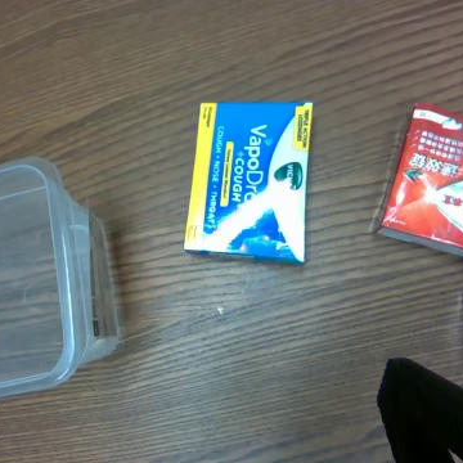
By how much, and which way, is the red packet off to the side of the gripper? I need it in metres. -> 0.173 to the right
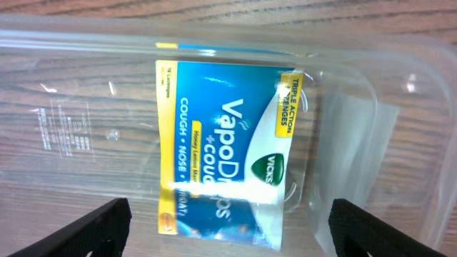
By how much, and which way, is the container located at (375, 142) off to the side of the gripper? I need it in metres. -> 0.103 to the right
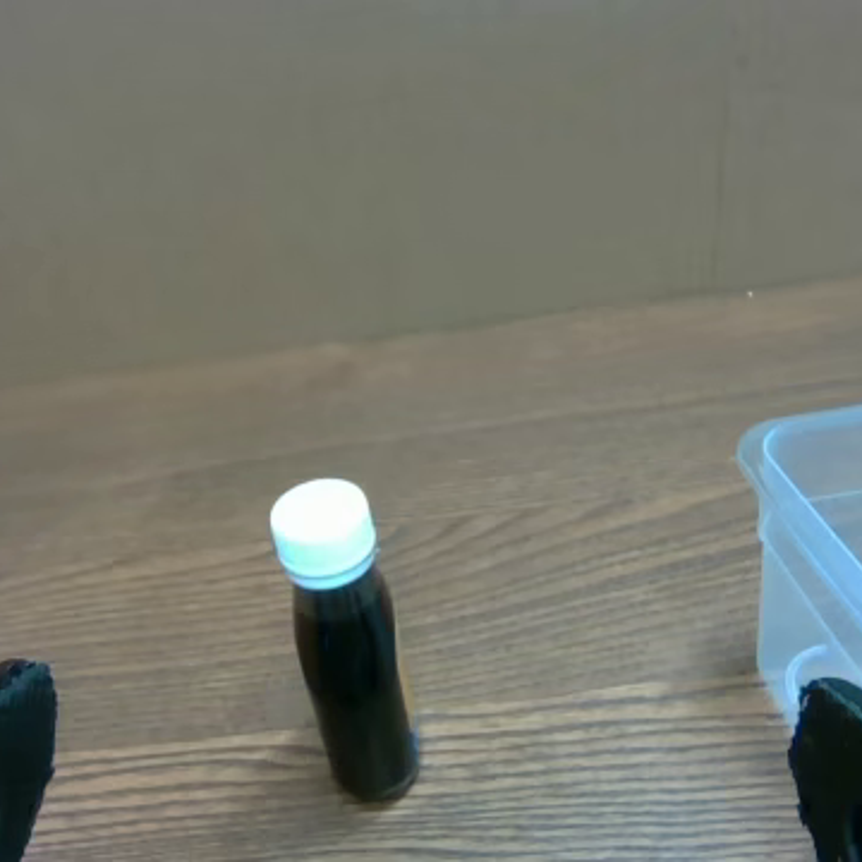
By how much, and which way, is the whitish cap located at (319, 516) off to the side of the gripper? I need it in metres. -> 0.030 to the left
